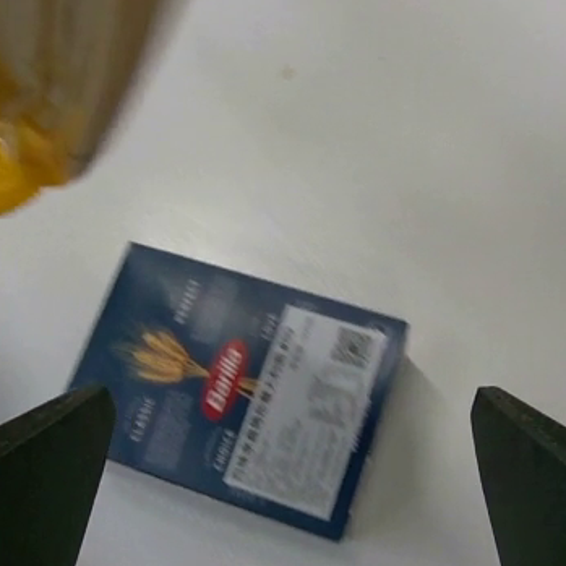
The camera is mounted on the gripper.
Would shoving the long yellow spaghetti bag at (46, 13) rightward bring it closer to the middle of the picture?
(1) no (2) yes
(2) yes
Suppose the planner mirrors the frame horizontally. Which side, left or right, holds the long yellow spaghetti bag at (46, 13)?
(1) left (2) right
(2) right
